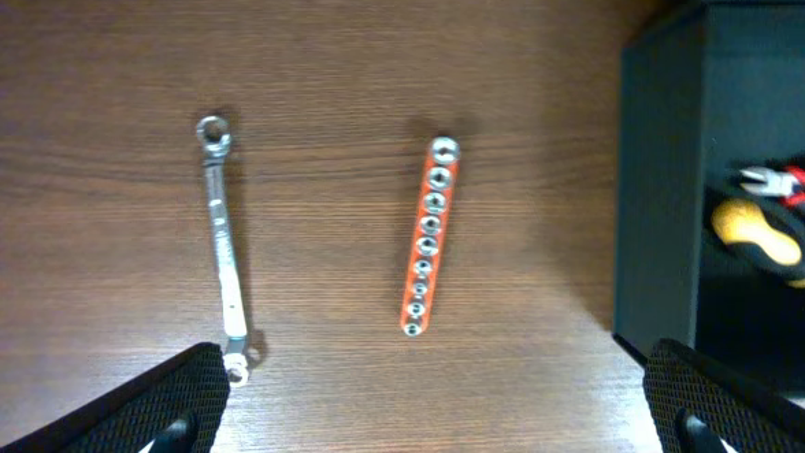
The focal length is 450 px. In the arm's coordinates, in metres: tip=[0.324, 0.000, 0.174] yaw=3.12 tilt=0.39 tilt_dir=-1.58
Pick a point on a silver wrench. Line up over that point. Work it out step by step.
Silver wrench: at (214, 136)
Spot straight below the gripper: (440, 245)
Gap right in the picture ≈ -0.139 m
Gap up in the picture ≈ 0.065 m
Picture right, in the arm's axes = (cos(yaw), sin(yaw)) = (cos(3.12), sin(3.12)) = (-1.000, 0.022)
Picture up, in the arm's axes = (-sin(yaw), cos(yaw)) = (-0.022, -1.000)
Move = gap right × picture right + gap up × picture up = -0.139 × (-1.000, 0.022) + 0.065 × (-0.022, -1.000) = (0.138, -0.068) m
Target = tip + move = (0.324, 0.000) + (0.138, -0.068) = (0.462, -0.068) m
Distance to move = √(0.138² + (-0.068)²) = 0.154 m
Lined up already (within 0.02 m)? 0.154 ≥ 0.02, so no
